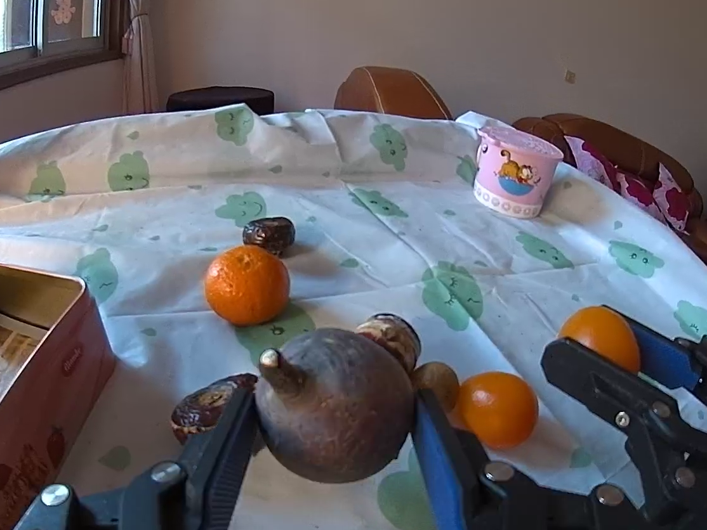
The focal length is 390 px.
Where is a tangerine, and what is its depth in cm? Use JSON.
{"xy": [247, 284], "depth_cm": 19.4}
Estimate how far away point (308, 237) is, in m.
0.292
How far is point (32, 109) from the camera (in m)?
1.096
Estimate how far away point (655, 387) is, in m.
0.089
